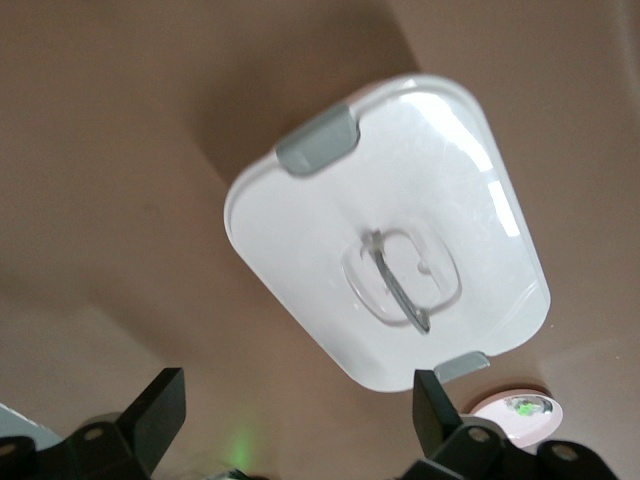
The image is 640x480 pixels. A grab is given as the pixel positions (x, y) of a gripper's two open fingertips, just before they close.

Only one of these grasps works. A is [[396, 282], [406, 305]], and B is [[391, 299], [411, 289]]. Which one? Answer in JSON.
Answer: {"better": "B", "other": "too_narrow"}

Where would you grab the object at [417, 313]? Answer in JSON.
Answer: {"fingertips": [[387, 302], [415, 286]]}

